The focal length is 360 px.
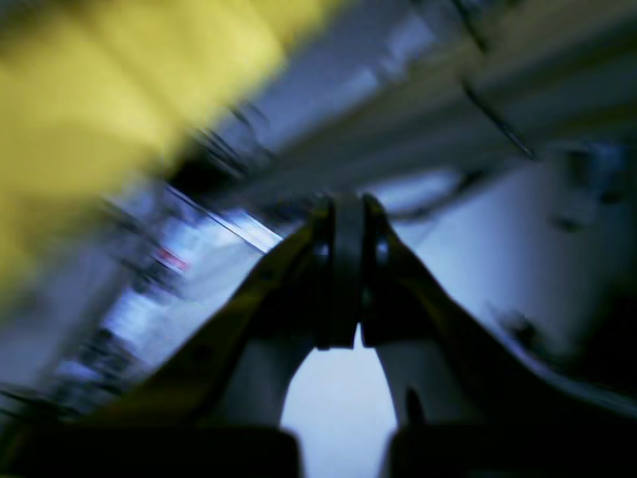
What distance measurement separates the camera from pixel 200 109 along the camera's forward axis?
0.700ft

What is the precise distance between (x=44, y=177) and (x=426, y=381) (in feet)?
0.643

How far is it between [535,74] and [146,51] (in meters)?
0.201

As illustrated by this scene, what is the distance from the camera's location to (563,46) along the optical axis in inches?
5.88

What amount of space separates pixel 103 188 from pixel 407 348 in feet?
0.589

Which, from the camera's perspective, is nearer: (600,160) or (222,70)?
(222,70)

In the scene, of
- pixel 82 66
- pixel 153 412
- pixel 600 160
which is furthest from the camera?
pixel 600 160

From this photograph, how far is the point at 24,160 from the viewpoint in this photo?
0.580ft

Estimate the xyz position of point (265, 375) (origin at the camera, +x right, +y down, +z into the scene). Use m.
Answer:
(-0.011, 0.029, 0.076)

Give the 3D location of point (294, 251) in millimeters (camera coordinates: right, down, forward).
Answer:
(-6, 3, 95)

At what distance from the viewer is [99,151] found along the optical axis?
0.191m

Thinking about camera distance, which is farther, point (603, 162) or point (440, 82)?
point (603, 162)

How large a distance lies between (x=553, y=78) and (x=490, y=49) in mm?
41

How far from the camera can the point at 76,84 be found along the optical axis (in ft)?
0.618

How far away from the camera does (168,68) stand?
0.208 m

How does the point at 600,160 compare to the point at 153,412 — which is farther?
the point at 600,160

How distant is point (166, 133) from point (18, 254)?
0.093 m

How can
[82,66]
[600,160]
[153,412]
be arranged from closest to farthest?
1. [153,412]
2. [82,66]
3. [600,160]

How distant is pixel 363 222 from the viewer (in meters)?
0.102

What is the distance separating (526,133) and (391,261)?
0.466 ft

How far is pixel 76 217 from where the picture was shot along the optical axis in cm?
19.1

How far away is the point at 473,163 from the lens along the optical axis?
0.216m

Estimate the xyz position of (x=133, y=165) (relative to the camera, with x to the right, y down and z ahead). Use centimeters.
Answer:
(-9.8, -3.9, 19.8)
